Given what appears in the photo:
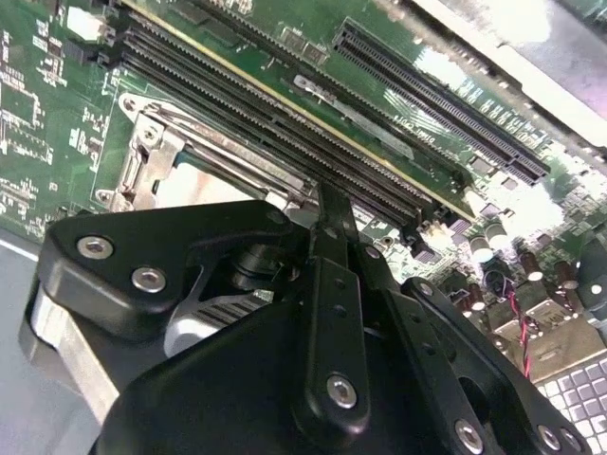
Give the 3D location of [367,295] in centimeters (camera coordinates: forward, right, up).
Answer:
(10.5, 1.8, -2.0)

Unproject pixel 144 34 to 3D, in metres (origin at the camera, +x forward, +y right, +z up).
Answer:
(0.134, -0.057, 0.069)

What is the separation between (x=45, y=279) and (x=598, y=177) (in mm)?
182

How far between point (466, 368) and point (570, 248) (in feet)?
0.350

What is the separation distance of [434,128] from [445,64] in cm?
2.4

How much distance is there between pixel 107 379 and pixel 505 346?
0.606 feet

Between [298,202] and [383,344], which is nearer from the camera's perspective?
[383,344]

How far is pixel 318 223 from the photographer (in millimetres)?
121

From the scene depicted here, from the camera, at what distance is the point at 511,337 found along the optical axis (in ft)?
0.602

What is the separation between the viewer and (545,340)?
6.83 inches

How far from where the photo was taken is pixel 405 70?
0.122m

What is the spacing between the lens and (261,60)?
121 millimetres

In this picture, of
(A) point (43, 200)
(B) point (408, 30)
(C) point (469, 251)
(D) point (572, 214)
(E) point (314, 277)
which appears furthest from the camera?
(A) point (43, 200)

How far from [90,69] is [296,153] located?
0.089m

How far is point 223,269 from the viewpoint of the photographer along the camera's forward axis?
106 millimetres

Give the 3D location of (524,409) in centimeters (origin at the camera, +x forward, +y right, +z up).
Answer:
(8.1, 4.9, -4.0)

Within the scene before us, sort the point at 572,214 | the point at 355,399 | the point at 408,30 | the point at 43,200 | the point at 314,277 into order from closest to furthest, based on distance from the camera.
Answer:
the point at 355,399
the point at 314,277
the point at 408,30
the point at 572,214
the point at 43,200

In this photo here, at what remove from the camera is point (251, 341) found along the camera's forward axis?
0.073m

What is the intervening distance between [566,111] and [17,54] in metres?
0.188

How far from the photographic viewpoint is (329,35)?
5.05 inches

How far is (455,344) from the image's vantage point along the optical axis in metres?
0.101

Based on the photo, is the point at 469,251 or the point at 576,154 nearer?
the point at 576,154

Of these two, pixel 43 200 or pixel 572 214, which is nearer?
pixel 572 214
